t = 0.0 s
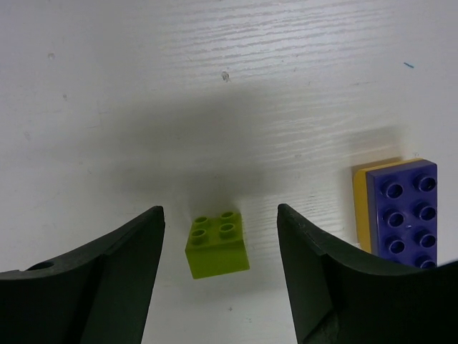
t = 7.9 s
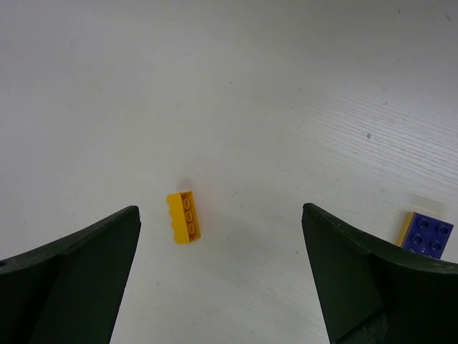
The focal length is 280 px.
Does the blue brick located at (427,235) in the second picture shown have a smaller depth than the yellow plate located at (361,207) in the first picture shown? no
